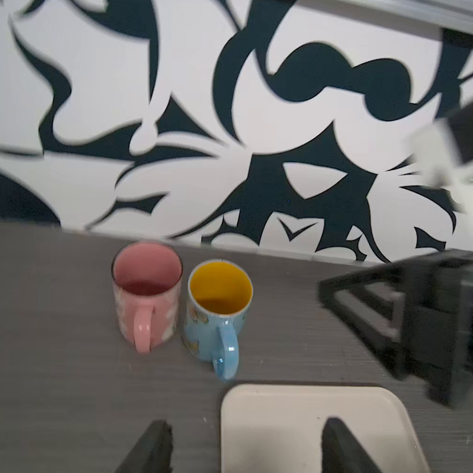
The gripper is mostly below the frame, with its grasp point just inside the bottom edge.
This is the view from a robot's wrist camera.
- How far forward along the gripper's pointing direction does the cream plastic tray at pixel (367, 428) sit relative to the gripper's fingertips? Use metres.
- 0.230 metres
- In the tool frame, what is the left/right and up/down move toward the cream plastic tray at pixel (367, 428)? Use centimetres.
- Right 17.5 centimetres / down 30.7 centimetres
